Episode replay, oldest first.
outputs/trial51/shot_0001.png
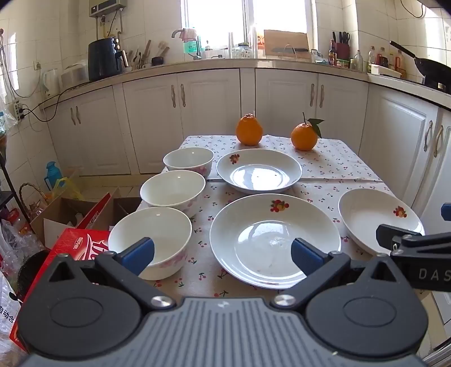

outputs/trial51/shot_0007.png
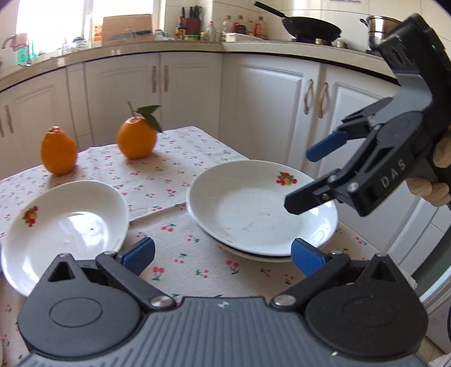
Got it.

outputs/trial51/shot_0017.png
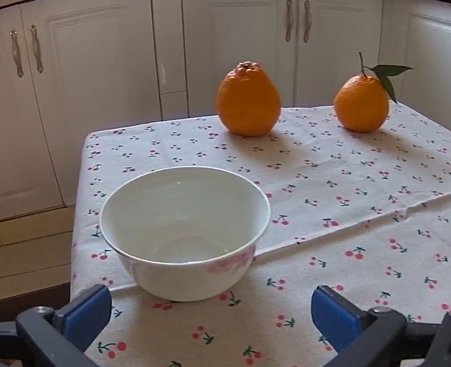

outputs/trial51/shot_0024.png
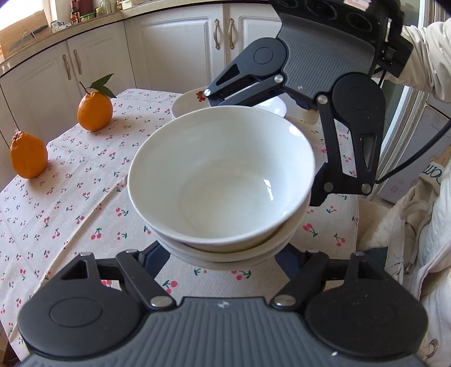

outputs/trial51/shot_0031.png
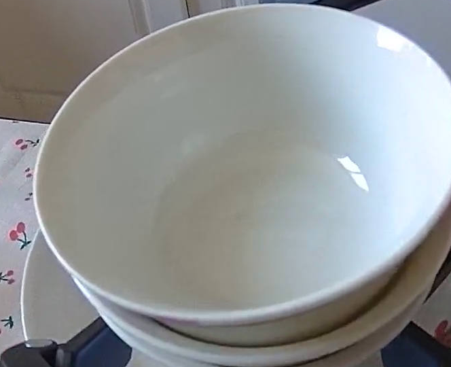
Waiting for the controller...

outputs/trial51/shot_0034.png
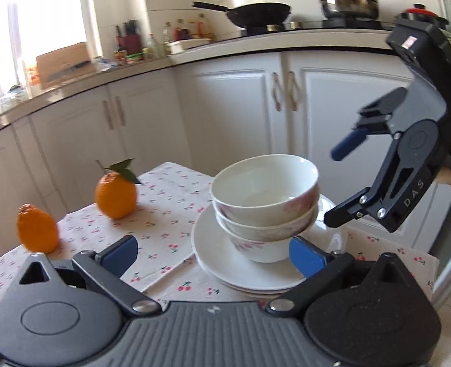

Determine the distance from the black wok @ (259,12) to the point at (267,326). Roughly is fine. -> approx. 1068 mm
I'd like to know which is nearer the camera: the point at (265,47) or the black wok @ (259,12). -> the point at (265,47)
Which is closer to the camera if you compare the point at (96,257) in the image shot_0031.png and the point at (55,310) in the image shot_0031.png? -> the point at (96,257) in the image shot_0031.png
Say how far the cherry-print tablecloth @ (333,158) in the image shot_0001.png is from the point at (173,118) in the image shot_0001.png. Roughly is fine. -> approx. 1005 mm
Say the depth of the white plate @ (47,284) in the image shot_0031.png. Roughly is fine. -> approx. 189 mm
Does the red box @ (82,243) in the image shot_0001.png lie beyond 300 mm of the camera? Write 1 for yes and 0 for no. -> 1
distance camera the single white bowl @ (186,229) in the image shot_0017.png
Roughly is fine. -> approx. 271 mm
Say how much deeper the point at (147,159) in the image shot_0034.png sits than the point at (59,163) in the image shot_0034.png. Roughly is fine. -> approx. 337 mm
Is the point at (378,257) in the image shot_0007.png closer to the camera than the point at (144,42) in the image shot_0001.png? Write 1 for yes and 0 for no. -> 1
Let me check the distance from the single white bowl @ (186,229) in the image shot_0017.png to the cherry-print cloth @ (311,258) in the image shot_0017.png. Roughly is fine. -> approx. 99 mm
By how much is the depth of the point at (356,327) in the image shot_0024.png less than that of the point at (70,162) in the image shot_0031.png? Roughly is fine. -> 88 mm
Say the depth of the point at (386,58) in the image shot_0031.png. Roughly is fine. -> approx. 136 mm
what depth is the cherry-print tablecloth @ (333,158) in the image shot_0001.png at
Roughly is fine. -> approx. 547 mm
